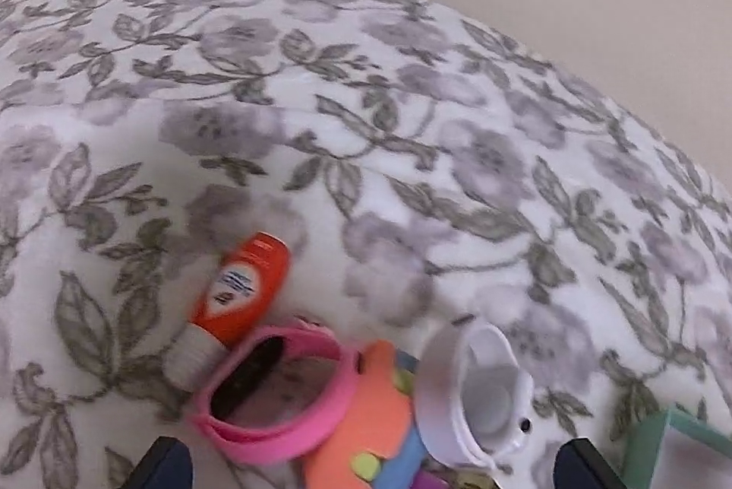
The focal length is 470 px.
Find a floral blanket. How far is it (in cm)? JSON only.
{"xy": [7, 207], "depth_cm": 19.7}
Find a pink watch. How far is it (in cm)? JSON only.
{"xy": [272, 444], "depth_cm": 15.2}
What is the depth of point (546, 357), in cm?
22.3
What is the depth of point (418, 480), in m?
0.175
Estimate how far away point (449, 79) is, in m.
0.316
